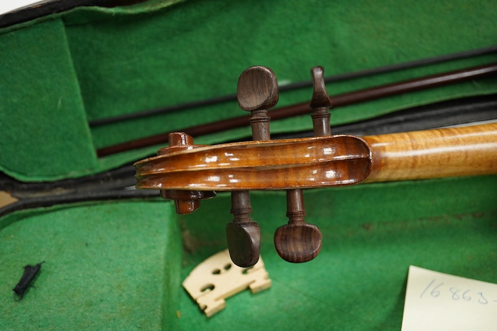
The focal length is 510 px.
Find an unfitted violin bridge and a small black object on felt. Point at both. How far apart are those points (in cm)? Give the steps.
Unfitted violin bridge: at (223, 281), depth ≈ 32.4 cm
Small black object on felt: at (26, 279), depth ≈ 29.2 cm
Difference in the image plane ≈ 11.2 cm
Depth difference = 32.4 - 29.2 = 3.2 cm
Total distance = sqrt(difference in the image plane^2 + depth difference^2) = sqrt(11.2^2 + 3.2^2) = 11.6 cm
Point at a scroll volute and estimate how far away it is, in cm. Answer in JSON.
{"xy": [183, 195], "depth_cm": 22.2}
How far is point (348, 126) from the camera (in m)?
0.339
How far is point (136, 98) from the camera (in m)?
0.357
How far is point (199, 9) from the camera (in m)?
0.329
